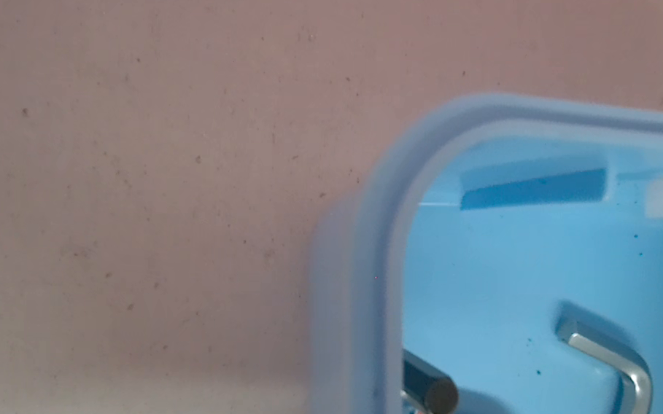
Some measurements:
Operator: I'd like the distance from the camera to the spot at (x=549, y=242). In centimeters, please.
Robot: 15.1 centimeters.
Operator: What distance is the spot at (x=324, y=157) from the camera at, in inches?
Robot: 5.4 inches.
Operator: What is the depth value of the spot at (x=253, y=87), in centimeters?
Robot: 13.4 centimeters.
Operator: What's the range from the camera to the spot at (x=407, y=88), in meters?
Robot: 0.145 meters.
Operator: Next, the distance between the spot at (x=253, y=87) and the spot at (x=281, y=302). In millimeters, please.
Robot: 54 millimeters.
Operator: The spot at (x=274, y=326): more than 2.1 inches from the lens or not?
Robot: Yes.
